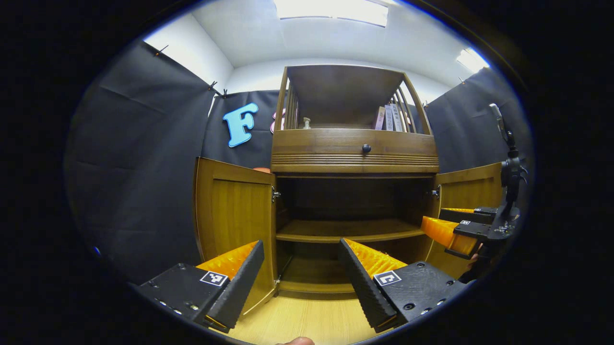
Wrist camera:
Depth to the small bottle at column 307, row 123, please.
79.0 centimetres

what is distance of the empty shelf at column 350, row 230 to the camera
47.7 centimetres

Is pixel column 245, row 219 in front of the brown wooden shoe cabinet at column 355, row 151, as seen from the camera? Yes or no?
yes

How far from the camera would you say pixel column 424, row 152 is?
36.4 centimetres

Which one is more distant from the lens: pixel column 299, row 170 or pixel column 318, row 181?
pixel column 318, row 181

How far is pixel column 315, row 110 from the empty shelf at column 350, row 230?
74.8 centimetres

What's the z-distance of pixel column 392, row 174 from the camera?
37.6 centimetres

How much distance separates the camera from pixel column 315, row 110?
83.8 centimetres

